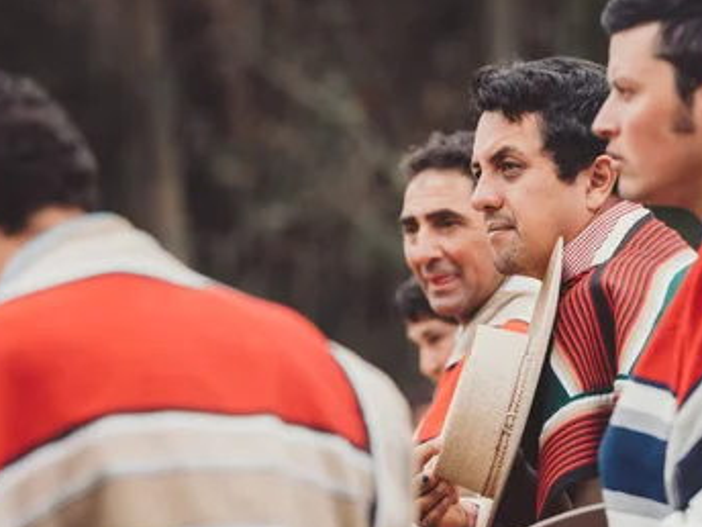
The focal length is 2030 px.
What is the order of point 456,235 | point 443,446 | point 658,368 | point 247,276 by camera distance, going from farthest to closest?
point 247,276 → point 456,235 → point 443,446 → point 658,368

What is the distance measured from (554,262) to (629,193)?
1.92ft

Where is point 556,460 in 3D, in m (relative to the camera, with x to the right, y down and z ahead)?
(0.36, 0.35, 3.59)

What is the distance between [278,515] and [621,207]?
5.12ft

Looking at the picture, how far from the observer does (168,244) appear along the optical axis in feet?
64.5

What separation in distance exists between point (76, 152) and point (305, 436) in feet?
1.56

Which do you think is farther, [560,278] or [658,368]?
[560,278]

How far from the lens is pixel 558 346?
367 centimetres

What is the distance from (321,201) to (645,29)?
1685cm

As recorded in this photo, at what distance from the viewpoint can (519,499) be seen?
3804 millimetres

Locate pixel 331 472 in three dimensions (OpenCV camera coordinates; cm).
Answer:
(-3, 28, 269)

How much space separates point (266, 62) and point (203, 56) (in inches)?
25.8

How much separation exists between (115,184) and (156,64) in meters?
1.28

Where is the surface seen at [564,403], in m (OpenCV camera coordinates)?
(0.38, 0.25, 3.61)

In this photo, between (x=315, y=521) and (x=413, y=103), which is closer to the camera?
(x=315, y=521)

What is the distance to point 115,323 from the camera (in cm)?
255

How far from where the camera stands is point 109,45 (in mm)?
19208

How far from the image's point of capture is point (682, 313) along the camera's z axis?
9.82ft

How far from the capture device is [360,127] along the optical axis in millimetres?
19687

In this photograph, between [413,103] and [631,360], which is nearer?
[631,360]

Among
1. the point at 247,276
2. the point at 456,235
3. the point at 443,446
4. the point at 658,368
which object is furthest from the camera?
the point at 247,276

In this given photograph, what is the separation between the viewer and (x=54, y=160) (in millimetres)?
2644

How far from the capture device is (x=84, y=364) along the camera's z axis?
2.51 m
